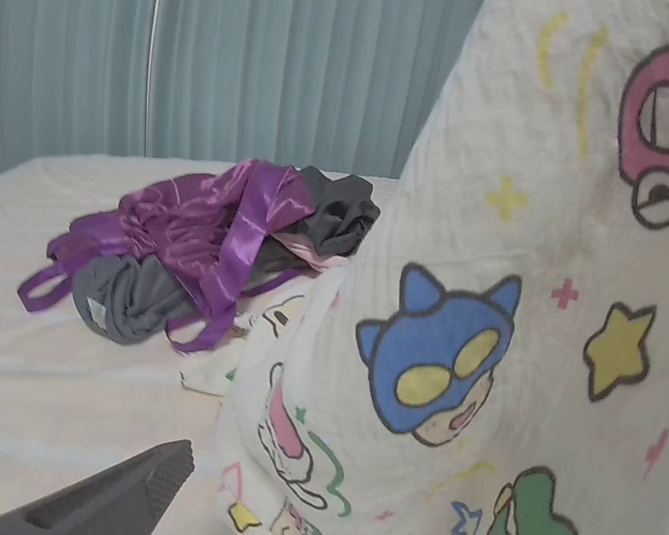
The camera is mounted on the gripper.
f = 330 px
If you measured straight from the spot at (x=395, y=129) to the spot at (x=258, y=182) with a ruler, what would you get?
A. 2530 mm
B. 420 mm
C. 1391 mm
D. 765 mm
C
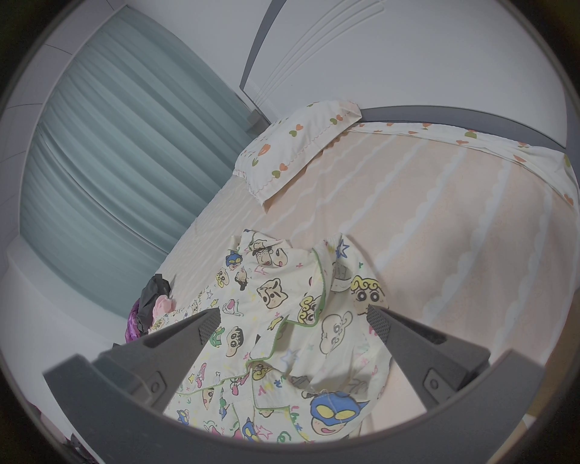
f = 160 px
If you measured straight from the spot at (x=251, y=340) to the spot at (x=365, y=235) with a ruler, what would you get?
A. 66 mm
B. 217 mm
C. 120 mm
B
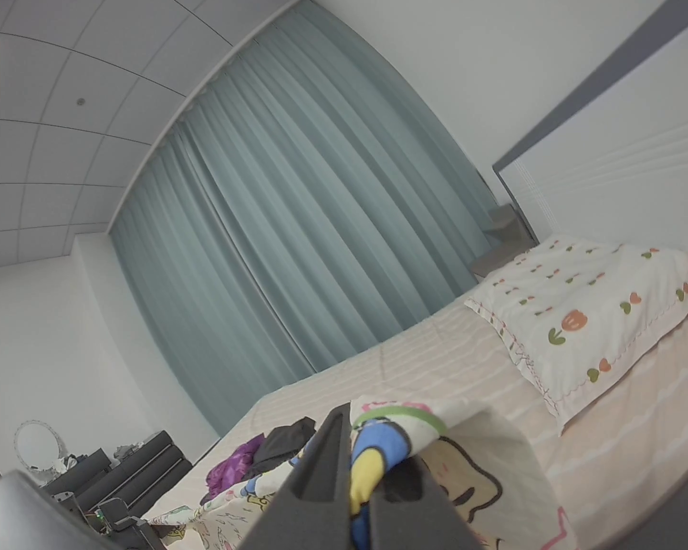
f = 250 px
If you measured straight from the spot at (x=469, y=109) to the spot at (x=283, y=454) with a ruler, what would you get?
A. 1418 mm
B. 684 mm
A
